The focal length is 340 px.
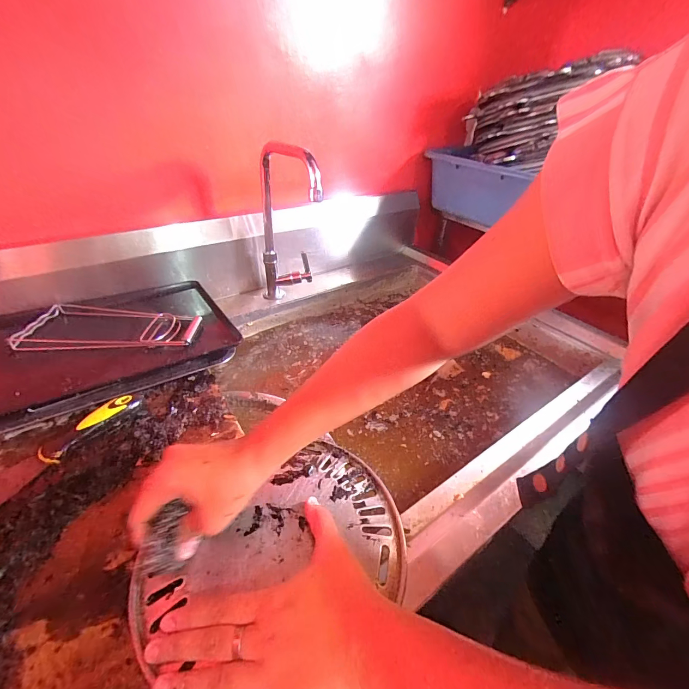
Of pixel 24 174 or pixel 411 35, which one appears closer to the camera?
pixel 24 174

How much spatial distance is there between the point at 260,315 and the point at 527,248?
598 millimetres

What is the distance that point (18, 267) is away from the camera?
21.37 inches

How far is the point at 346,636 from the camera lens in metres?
0.227

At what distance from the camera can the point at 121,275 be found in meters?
0.633

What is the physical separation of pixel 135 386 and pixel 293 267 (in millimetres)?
463

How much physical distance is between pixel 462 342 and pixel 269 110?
70.7 centimetres

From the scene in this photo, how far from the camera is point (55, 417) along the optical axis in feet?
1.393

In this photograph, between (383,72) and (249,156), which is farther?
(383,72)

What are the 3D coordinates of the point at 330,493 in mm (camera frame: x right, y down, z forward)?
(-14, 154, 346)

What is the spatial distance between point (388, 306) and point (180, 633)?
76.7 centimetres

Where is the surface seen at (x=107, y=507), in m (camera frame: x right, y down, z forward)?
(-0.240, 0.165, 0.339)

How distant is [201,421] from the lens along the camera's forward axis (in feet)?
1.434

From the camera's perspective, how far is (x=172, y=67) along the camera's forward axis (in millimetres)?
569

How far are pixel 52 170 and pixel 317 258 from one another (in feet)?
1.712

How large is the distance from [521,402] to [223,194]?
0.747 m

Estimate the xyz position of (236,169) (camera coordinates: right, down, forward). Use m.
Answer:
(-0.234, -0.381, 0.731)

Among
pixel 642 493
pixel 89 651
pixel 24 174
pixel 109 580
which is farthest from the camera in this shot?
pixel 24 174

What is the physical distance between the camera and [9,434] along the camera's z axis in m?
0.403

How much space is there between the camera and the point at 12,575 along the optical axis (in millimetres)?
283

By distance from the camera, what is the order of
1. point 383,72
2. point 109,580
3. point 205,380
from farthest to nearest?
point 383,72, point 205,380, point 109,580

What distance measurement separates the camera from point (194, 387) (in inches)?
19.07

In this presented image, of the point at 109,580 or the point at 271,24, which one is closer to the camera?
the point at 109,580
